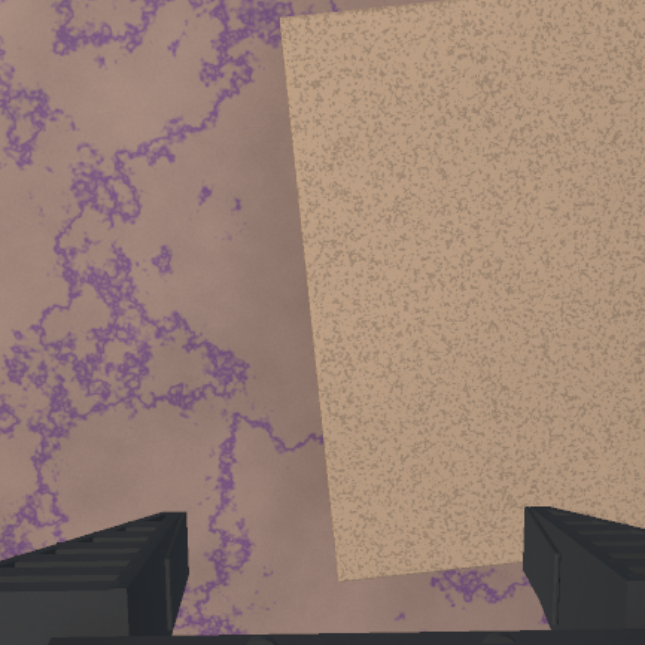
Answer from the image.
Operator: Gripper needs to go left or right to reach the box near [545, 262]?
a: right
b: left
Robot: a: right
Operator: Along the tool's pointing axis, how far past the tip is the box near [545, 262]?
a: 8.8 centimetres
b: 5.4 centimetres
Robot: a: 8.8 centimetres
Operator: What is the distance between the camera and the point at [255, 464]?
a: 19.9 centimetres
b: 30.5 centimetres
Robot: b: 30.5 centimetres
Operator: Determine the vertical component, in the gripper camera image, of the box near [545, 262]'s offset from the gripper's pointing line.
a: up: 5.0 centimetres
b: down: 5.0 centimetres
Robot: a: up: 5.0 centimetres
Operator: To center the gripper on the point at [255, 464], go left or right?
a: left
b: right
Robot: a: left
